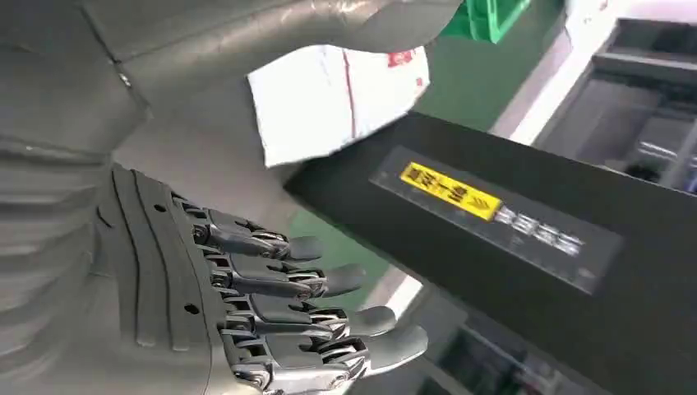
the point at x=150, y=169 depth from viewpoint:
0.300 m.
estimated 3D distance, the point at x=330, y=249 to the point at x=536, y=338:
0.361 m.
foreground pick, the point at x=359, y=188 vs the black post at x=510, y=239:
The black post at x=510, y=239.
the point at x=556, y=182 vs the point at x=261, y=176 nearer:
The point at x=556, y=182.
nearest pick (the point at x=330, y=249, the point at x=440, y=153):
The point at x=440, y=153.
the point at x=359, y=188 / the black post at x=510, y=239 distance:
0.150 m.
